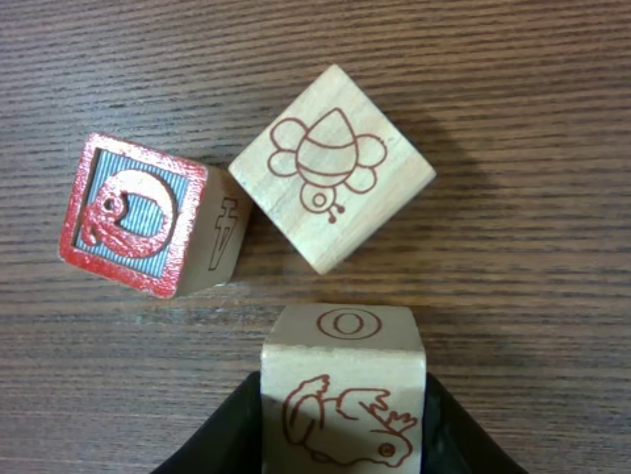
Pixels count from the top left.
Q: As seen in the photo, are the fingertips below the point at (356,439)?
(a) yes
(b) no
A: b
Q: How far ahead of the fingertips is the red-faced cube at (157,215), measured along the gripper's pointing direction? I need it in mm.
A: 12 millimetres
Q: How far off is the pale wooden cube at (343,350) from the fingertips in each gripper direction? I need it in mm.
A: Right by 1 millimetre, up by 18 millimetres, back by 7 millimetres
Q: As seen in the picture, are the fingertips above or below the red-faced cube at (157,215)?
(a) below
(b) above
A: a
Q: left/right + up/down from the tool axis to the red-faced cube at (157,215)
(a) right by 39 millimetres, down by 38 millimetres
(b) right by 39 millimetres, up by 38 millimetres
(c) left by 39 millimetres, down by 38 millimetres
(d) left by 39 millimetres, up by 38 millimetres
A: d
